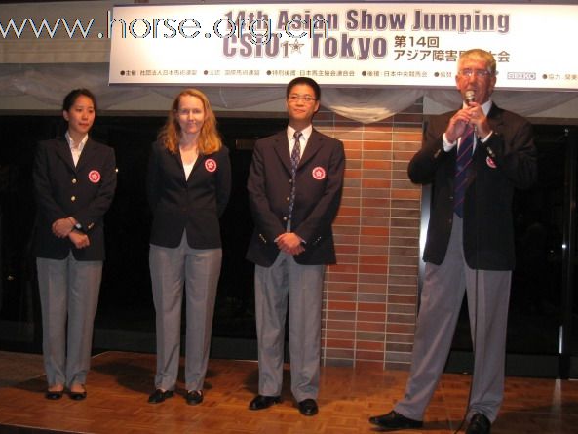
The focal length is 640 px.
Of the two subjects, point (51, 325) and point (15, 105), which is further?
point (15, 105)

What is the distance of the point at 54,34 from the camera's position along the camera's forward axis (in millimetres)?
4695

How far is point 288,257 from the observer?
3.40 meters

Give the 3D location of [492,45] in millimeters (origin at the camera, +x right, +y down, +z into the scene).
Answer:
(1327, -1117, 4141)

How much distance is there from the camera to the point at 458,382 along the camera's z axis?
4.28 meters

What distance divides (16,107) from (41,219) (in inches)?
73.8

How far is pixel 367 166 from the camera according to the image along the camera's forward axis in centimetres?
466

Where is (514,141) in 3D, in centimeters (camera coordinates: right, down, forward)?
(103, -34, 290)

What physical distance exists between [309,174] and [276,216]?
0.29 metres

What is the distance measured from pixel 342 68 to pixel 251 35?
66cm

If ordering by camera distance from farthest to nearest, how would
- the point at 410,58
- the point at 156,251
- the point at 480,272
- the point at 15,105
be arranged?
the point at 15,105, the point at 410,58, the point at 156,251, the point at 480,272

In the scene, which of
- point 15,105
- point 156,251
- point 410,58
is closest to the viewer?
point 156,251

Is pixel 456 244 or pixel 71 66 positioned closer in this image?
pixel 456 244

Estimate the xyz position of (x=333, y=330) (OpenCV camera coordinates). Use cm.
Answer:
(33, 83, 469)

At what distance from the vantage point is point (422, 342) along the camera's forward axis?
299 cm

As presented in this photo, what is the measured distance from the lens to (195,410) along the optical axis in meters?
3.36

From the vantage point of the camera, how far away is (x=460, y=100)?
14.4ft

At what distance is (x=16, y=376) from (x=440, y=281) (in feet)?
9.48

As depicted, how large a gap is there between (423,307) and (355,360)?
5.83ft

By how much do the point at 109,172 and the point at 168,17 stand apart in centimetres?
135

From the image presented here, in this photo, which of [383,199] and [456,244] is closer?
[456,244]

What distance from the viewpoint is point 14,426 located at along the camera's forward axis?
9.98 ft

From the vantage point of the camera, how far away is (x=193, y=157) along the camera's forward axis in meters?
3.61
